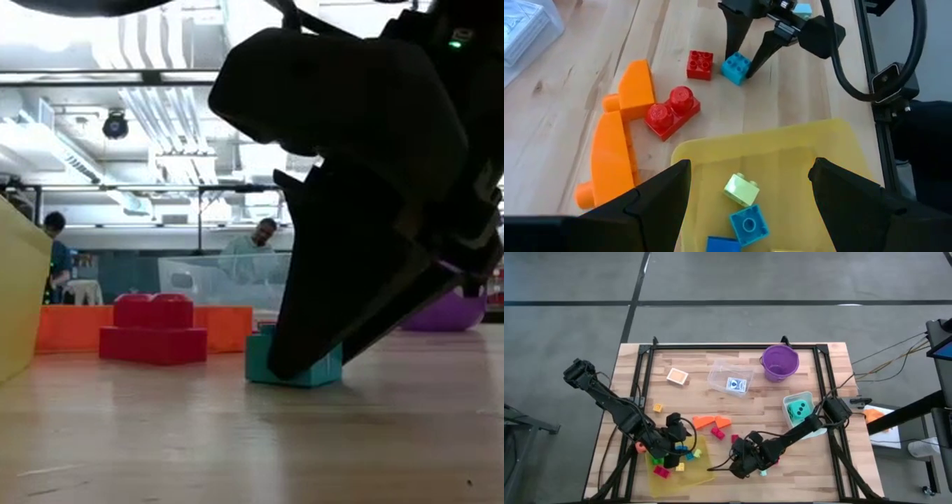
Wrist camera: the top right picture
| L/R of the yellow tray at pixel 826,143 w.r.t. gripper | right |
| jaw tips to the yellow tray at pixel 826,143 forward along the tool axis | 7in |
